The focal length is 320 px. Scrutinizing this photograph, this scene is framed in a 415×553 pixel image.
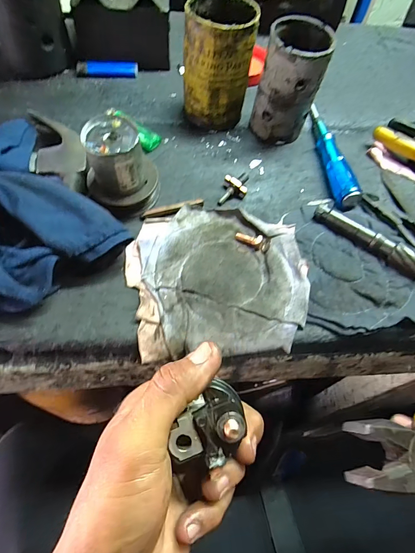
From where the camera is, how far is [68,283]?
11.84 inches

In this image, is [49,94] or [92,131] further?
[49,94]

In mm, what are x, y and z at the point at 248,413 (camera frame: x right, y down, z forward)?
(25, 85, 201)

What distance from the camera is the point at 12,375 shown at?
28.7cm

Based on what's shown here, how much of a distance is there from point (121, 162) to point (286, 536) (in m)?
0.446

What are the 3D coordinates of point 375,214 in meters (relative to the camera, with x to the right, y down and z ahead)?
(0.182, -0.067, 0.350)

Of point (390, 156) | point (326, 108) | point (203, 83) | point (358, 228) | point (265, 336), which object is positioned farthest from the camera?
point (326, 108)

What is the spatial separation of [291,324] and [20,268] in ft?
0.760

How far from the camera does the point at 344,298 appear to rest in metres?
0.291

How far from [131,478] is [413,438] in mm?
143

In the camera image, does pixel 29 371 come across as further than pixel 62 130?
No

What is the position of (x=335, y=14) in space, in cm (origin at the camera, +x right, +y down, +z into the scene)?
(20.4, -41.6, 51.3)

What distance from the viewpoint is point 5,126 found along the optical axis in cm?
35.0

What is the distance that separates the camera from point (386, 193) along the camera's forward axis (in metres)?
0.374

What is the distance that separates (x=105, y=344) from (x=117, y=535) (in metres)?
0.151

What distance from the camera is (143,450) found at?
152mm

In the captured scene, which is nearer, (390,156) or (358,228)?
(358,228)

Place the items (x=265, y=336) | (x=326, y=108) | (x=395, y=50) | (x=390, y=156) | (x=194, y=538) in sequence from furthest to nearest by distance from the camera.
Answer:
(x=395, y=50) > (x=326, y=108) > (x=390, y=156) > (x=265, y=336) > (x=194, y=538)

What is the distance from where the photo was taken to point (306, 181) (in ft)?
1.244

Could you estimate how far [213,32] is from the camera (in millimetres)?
317

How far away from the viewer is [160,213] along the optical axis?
34.0cm

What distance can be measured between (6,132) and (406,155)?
0.463m

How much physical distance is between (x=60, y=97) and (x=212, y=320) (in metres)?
0.364
